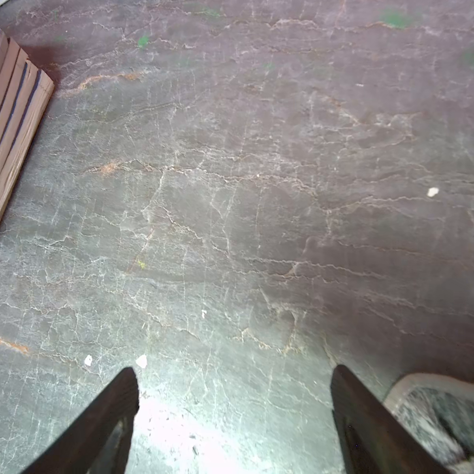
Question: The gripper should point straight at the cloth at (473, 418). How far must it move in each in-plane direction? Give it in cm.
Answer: 12.7 centimeters to the right; 5.6 centimeters down

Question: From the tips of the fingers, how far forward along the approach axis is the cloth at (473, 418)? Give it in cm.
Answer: 2.3 centimeters

